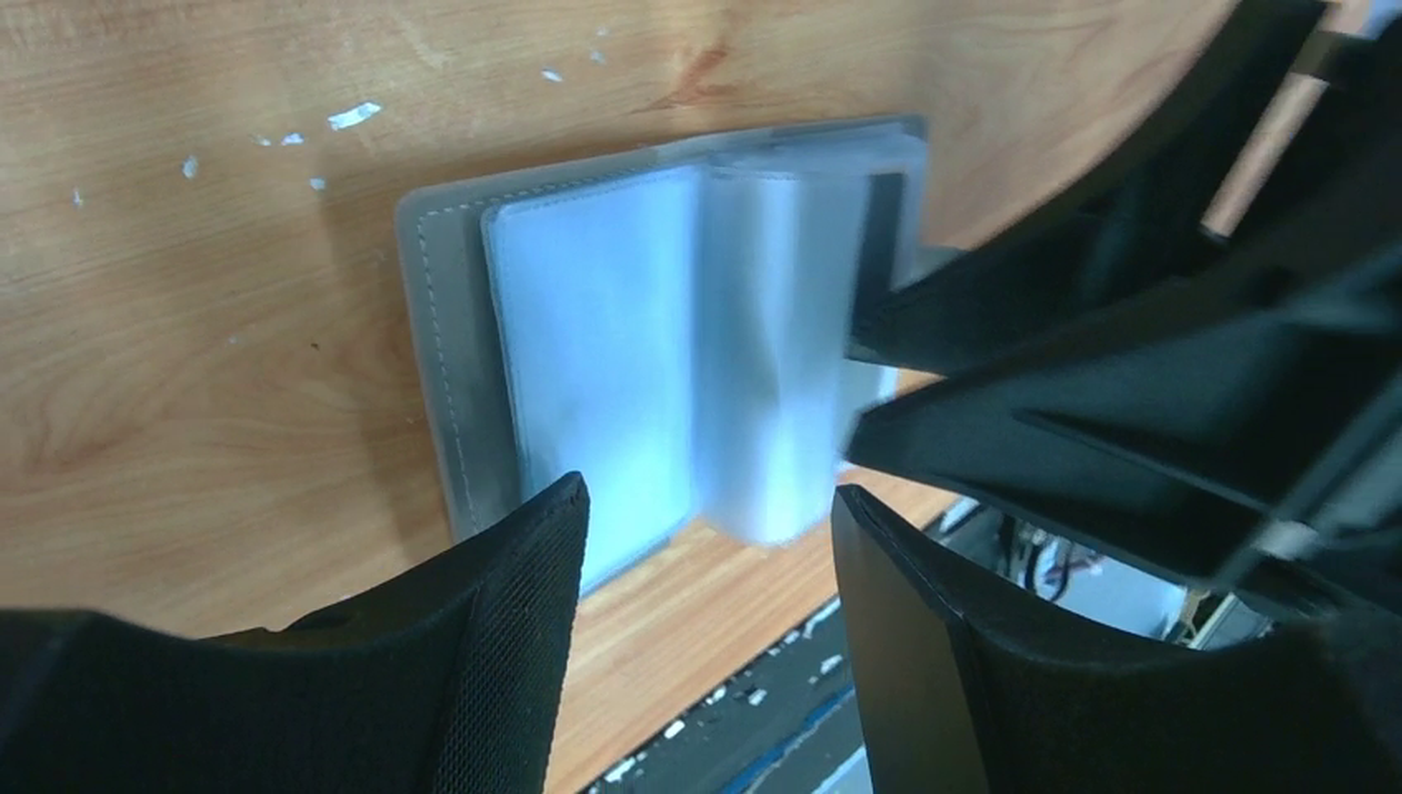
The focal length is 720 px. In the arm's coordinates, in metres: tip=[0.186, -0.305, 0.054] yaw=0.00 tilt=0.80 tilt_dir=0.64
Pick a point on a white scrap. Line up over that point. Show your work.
White scrap: at (343, 119)
Spot straight below the gripper: (644, 448)
Offset right in the image ≈ -0.048 m
Offset up in the image ≈ 0.072 m
Image right, in the arm's axes = (cos(yaw), sin(yaw)) = (cos(0.00), sin(0.00)) = (1.000, 0.000)
Image up, in the arm's axes = (-sin(yaw), cos(yaw)) = (0.000, 1.000)
Move = offset right × image right + offset up × image up = -0.048 × (1.000, 0.000) + 0.072 × (0.000, 1.000) = (-0.048, 0.072) m
Target = tip + move = (0.186, -0.305) + (-0.048, 0.072) = (0.138, -0.233) m
Distance to move = √((-0.048)² + 0.072²) = 0.087 m
Lined up to begin with (within 0.02 m)? 0.087 ≥ 0.02, so no
